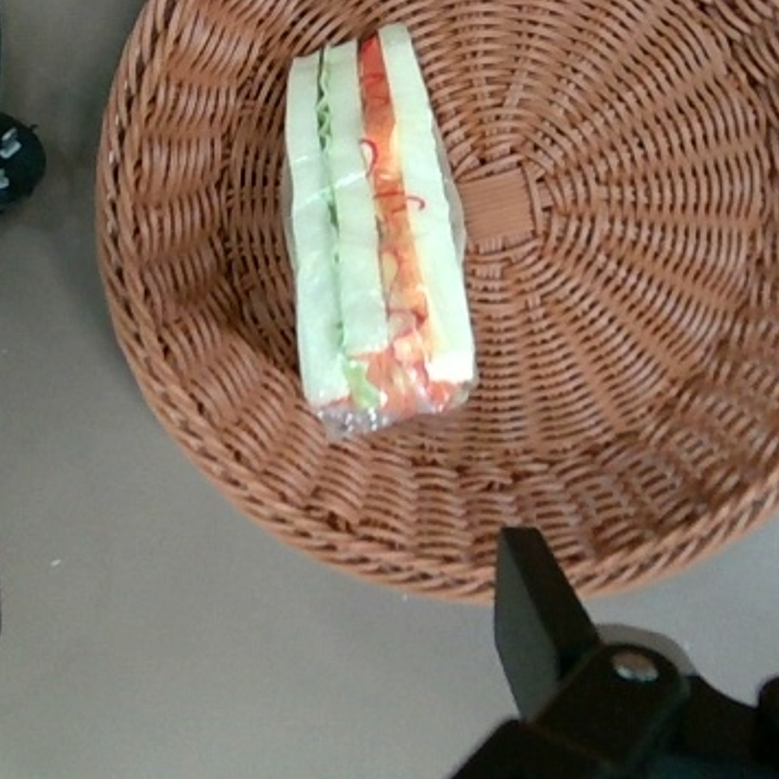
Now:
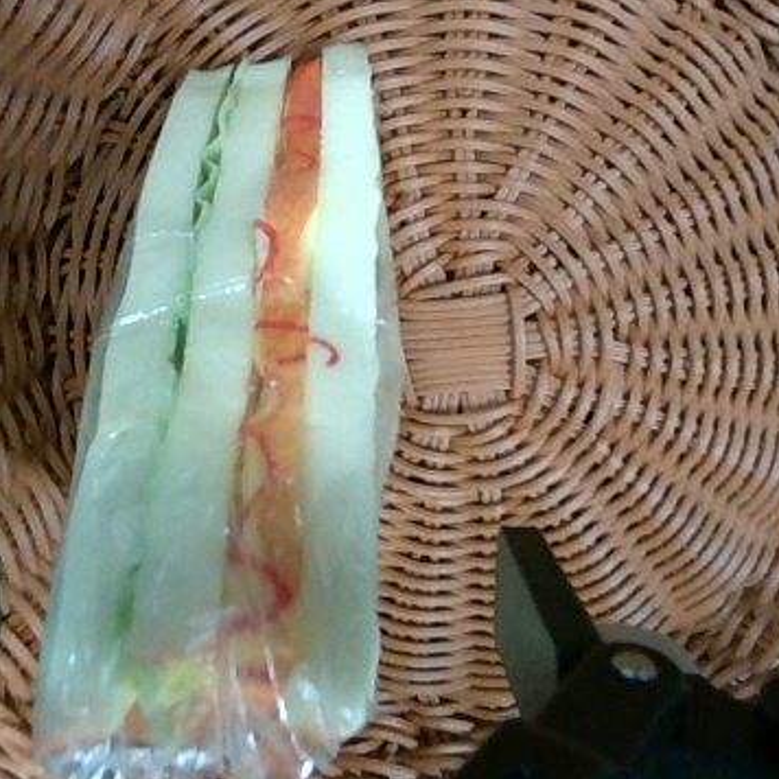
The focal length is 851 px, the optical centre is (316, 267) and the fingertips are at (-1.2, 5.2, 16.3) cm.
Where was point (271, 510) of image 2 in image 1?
[404, 283]
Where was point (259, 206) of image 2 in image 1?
[361, 131]
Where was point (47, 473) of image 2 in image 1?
[240, 337]
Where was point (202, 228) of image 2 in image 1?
[328, 150]
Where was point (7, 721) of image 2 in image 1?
[250, 476]
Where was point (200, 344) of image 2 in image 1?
[345, 211]
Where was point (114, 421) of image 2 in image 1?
[310, 253]
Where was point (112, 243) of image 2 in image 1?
[259, 181]
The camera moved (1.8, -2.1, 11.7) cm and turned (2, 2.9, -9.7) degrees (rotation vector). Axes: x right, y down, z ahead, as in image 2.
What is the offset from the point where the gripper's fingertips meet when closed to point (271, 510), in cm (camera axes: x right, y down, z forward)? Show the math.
Same point in image 1: (404, 283)
Lens distortion: small
Without the rotation = (404, 283) rotated by (-2, -2.9, 9.7) degrees = (355, 323)
Disparity in y = 323 - 510 = -187 px
Pixels from centre = 323 - 267 = 56 px
Depth = (focal length * move down - pixels from centre * move ahead) / disparity = (851 * (-2.1) - 56 * 11.7) / (-187) = (-1787.1 - 655.2) / (-187) = -2442.3 / (-187) = 13.1 cm
Right of the camera = (x - centre x) * depth / focal length = (271 - 316) * 13.1 / 851 = -0.7 cm
Down from the camera = (y - centre y) * depth / focal length = (510 - 267) * 13.1 / 851 = 3.7 cm
From the fingertips = (right, down, depth) - fingertips = (-0.7, 3.7, 13.1) - (-1.2, 5.2, 16.3) = (0.5, -1.5, -3.2) cm
Would the fingertips close on that exact spot? no
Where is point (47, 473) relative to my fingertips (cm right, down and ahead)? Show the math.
Same point in image 1: (240, 337)
Lens distortion: small
Without the rotation = (240, 337) rotated by (-2, -2.9, 9.7) degrees = (183, 350)
Disparity in x = 183 - 47 = 136 px
Pixels from centre = 183 - 316 = -133 px
Depth = (focal length * move right - pixels from centre * move ahead) / disparity = (851 * 1.8 - (-133) * 11.7) / 136 = (1531.8 - (-1556.1)) / 136 = 3087.9 / 136 = 22.7 cm
Right of the camera = (x - centre x) * depth / focal length = (47 - 316) * 22.7 / 851 = -7.2 cm
Down from the camera = (y - centre y) * depth / focal length = (473 - 267) * 22.7 / 851 = 5.5 cm
From the fingertips = (right, down, depth) - fingertips = (-7.2, 5.5, 22.7) - (-1.2, 5.2, 16.3) = (-6.0, 0.3, 6.4) cm
Would the fingertips close on that exact spot? no
